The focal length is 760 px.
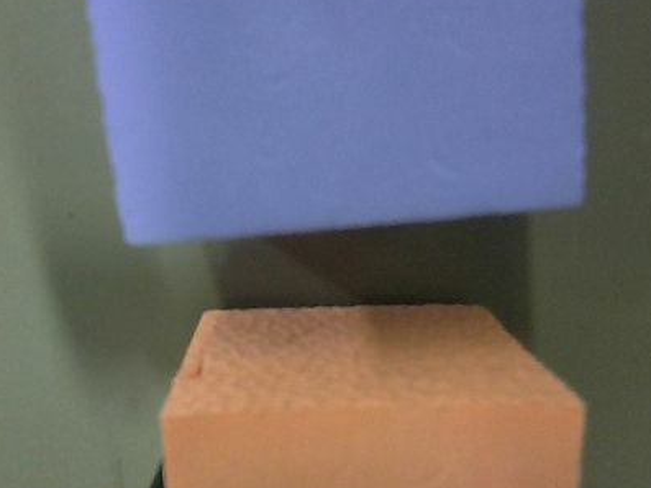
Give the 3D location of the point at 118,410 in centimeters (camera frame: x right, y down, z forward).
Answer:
(-4.5, 3.6, 16.1)

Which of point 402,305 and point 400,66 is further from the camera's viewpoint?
point 402,305

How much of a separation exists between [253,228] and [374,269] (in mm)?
68

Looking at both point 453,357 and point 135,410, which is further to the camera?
point 135,410

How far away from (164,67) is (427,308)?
0.274 feet

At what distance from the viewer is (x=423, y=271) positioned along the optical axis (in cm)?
16.0

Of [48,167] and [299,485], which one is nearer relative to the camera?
[299,485]

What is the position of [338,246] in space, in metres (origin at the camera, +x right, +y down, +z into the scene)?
(0.003, 0.001, 0.159)

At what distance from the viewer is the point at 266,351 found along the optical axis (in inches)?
5.14

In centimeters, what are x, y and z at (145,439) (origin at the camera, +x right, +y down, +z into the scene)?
(-3.9, 4.3, 16.3)

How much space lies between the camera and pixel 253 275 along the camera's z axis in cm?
15.9

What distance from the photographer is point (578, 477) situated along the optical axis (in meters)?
0.110

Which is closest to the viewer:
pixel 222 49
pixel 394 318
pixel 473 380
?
pixel 222 49

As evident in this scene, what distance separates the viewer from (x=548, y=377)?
118 millimetres

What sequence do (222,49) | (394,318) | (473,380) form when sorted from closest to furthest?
(222,49) → (473,380) → (394,318)

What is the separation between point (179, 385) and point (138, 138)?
0.137 ft

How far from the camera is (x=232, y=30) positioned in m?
0.091

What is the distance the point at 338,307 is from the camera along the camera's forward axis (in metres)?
0.161

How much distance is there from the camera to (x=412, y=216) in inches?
3.82

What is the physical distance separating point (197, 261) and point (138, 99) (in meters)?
0.070

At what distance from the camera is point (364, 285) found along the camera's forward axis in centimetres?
16.0

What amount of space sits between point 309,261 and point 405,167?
0.067 metres

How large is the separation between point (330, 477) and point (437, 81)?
5.7 centimetres
